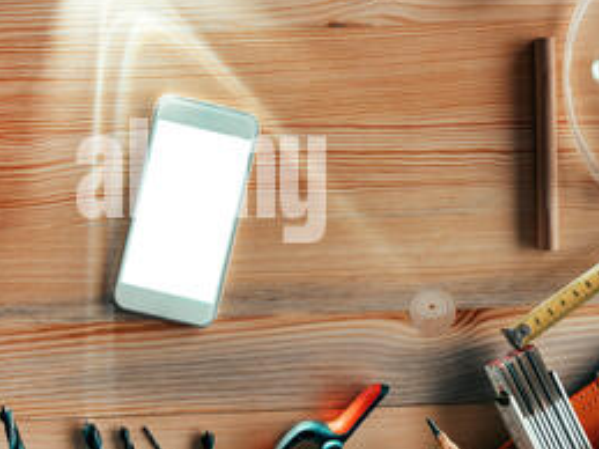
Compute the depth of the smartphone located at (186,211) in camera coordinates. In millimetres, please.
About 661 millimeters.
Find the depth of the wooden dowel located at (546,146). In millimetres, please.
About 664 millimeters.
Estimate the distance from the camera to the spot at (486,200). In millimetres, please.
About 674 millimeters.
